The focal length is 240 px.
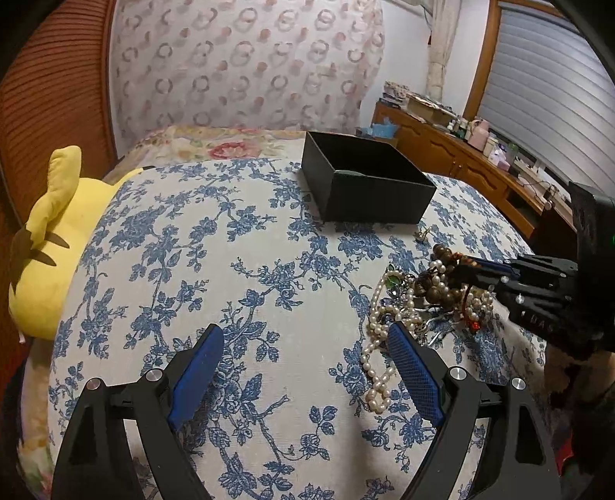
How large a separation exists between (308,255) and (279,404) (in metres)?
0.126

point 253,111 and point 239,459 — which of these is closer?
point 239,459

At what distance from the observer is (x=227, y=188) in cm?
26.6

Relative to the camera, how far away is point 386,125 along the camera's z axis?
5.763ft

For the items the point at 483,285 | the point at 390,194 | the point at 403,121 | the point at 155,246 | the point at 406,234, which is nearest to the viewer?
the point at 483,285

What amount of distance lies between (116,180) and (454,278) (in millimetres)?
1024

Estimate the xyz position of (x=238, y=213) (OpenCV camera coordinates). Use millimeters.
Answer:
(-70, -38, 235)

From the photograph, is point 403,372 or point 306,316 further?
point 306,316

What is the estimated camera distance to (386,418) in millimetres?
116

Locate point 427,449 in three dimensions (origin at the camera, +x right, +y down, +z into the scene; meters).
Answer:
(0.079, 0.128, 0.098)

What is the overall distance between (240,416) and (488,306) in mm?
238

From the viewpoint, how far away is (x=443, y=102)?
1.621 meters

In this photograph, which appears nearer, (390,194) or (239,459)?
(239,459)

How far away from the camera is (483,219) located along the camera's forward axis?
0.342 metres

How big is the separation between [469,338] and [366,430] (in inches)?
5.01

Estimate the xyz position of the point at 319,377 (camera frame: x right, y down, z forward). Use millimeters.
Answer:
(7, 79, 133)

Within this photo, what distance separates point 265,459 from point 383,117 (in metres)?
2.394

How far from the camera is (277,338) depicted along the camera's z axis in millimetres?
148

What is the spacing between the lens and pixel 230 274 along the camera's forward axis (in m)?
0.179

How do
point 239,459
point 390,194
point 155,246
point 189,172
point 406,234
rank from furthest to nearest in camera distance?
point 189,172, point 406,234, point 390,194, point 155,246, point 239,459

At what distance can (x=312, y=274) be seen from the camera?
19.3 cm

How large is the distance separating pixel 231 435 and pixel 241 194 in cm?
23.4

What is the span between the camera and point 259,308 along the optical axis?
0.162 meters
